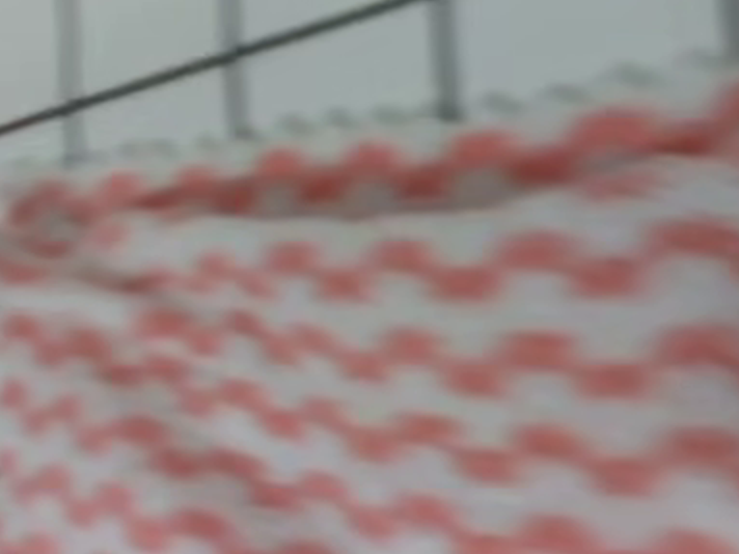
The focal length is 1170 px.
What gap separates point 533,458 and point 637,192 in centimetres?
4.4

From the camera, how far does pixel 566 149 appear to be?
0.19 m

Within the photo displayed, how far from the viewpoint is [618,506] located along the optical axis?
175 millimetres

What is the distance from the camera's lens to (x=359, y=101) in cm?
21.5

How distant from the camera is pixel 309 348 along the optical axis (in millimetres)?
208

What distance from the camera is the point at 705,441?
169mm

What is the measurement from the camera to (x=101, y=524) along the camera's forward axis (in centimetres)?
22.6

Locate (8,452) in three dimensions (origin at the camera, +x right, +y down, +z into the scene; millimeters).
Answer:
(-79, 38, 252)

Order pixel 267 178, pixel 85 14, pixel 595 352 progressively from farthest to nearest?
pixel 85 14
pixel 267 178
pixel 595 352

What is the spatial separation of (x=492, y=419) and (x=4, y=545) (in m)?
0.12

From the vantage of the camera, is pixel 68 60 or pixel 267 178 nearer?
pixel 267 178

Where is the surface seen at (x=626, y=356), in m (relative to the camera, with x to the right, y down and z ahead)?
(0.038, 0.012, 0.177)

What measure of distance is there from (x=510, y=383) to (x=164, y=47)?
0.357 ft

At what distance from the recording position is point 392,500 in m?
0.20

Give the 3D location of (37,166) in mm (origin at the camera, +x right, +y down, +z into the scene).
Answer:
(-75, -25, 266)

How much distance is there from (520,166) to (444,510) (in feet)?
0.19

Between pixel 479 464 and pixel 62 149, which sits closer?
pixel 479 464

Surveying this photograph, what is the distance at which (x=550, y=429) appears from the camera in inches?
7.16

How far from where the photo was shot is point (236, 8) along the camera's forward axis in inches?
9.27

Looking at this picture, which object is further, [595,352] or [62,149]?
[62,149]

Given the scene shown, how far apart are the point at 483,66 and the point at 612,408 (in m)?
0.06

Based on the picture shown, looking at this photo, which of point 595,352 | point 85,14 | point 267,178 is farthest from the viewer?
point 85,14

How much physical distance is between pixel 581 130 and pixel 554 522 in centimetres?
6.1
